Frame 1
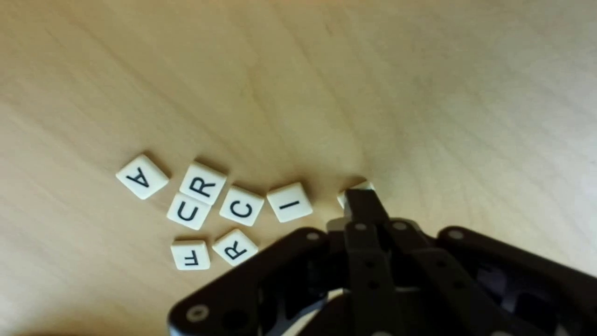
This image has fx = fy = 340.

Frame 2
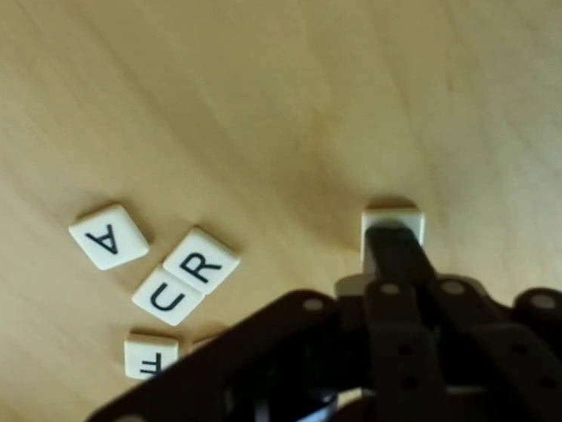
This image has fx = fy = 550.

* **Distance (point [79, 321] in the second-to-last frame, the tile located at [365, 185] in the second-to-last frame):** 8.2 inches.
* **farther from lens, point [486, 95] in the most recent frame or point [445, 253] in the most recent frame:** Point [445, 253] in the most recent frame.
